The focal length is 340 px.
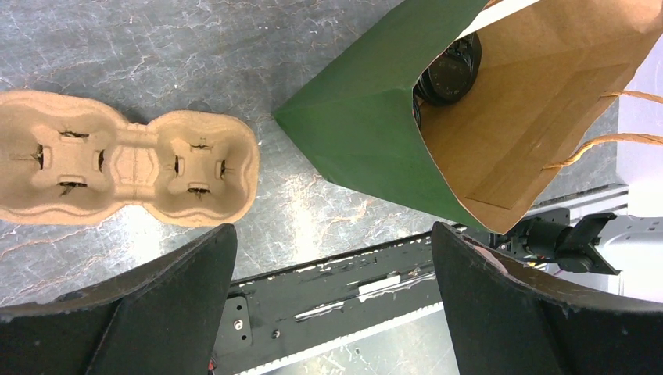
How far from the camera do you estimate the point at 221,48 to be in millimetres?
372

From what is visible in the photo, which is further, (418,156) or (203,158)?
(203,158)

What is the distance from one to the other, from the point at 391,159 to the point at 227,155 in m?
0.20

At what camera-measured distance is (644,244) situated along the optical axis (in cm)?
40.9

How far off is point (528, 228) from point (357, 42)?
16.95 inches

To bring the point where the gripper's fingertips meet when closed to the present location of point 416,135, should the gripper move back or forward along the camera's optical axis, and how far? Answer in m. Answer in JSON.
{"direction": "forward", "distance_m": 0.027}

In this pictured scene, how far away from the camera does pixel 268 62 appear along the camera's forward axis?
0.39 meters

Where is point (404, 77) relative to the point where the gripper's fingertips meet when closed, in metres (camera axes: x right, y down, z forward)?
(0.036, -0.075, 0.022)

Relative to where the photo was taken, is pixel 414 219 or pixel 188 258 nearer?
pixel 188 258

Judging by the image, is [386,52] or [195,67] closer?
[386,52]

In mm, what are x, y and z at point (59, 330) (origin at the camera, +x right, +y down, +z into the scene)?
(-45, 23, 54)

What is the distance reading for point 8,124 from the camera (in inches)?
10.31

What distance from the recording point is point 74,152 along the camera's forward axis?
0.30 meters

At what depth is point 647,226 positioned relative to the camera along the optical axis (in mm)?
417

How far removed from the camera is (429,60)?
167mm

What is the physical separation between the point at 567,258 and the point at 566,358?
54.6 centimetres

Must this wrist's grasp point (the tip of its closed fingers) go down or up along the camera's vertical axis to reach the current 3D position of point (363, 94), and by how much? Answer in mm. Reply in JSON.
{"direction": "up", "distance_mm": 74}

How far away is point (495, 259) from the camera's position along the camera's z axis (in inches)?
3.89

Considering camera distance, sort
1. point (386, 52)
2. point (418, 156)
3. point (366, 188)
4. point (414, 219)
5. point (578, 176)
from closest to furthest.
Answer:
point (418, 156)
point (386, 52)
point (366, 188)
point (414, 219)
point (578, 176)

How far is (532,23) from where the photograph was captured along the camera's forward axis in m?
0.31

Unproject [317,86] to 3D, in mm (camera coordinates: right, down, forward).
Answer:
(-20, -103, 341)

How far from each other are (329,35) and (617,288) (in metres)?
0.83

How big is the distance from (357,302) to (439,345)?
185mm

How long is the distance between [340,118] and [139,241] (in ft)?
0.88

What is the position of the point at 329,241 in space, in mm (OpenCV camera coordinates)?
(-10, 71, 455)

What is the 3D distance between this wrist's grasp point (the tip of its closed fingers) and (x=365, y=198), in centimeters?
32.1

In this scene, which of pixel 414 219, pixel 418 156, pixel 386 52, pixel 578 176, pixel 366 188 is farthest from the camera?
pixel 578 176
